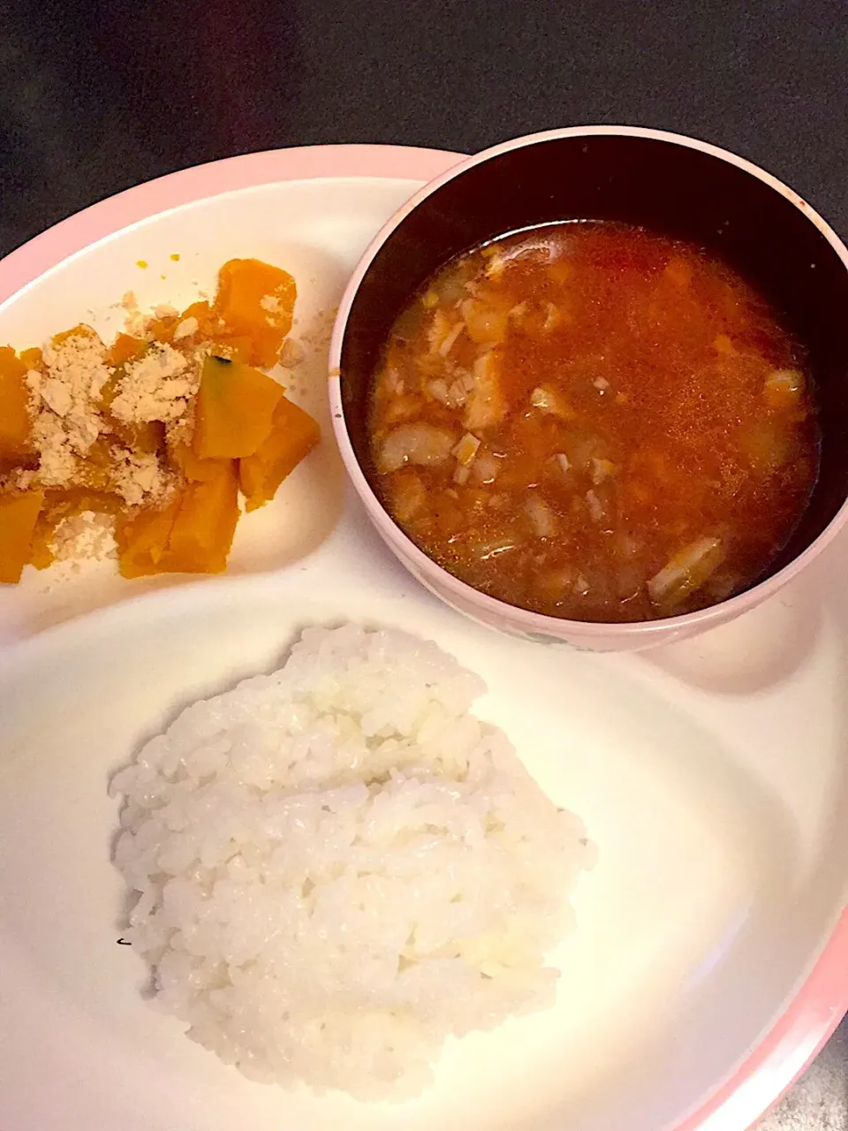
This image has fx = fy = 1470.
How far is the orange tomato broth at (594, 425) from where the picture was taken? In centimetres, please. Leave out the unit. 28.4
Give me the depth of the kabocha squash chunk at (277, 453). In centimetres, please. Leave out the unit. 30.9
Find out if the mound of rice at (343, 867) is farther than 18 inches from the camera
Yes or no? No.
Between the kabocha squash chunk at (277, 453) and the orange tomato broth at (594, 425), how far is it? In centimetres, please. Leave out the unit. 6.9
